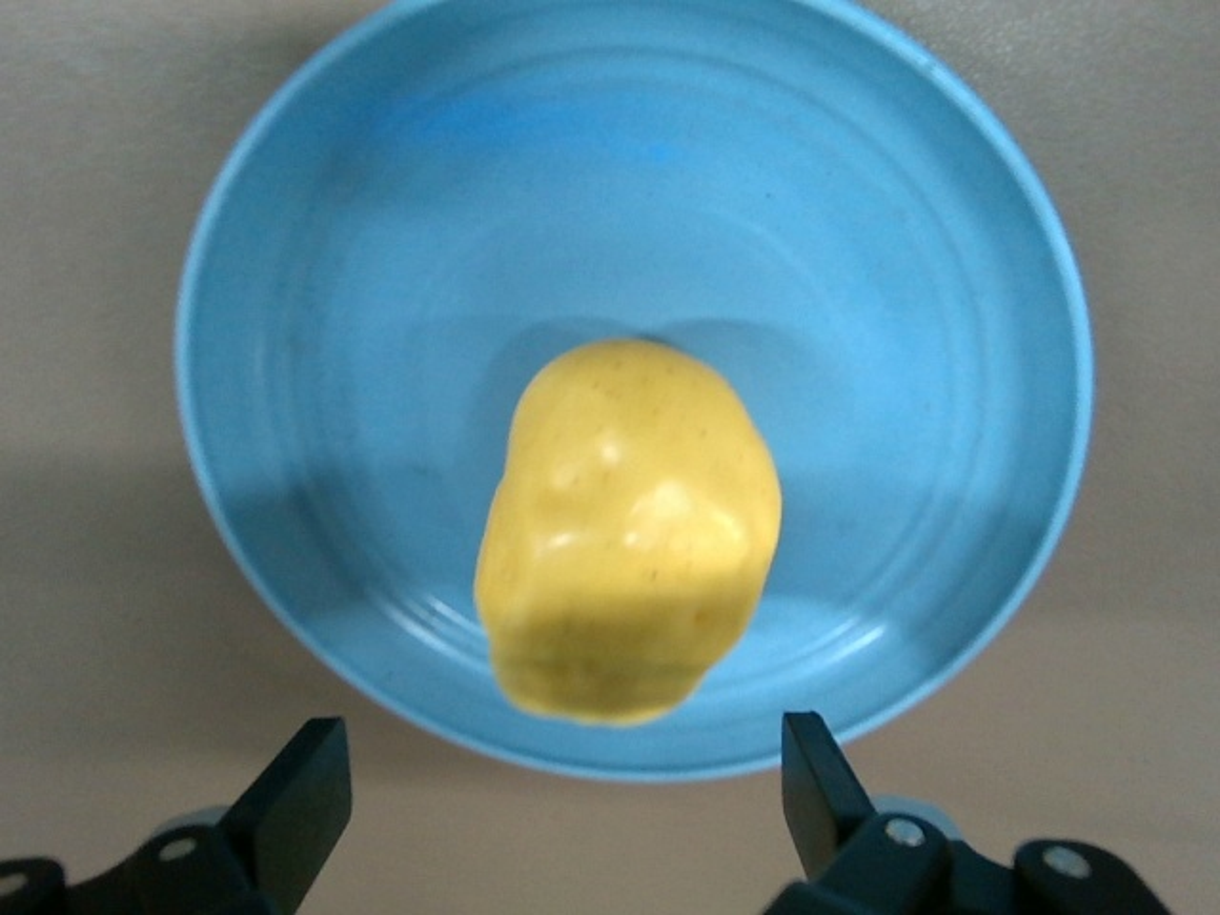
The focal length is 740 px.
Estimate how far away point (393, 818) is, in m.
0.271
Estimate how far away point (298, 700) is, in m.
0.246
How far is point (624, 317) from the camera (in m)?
0.172
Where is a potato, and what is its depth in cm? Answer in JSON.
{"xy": [630, 553], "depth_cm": 14.6}
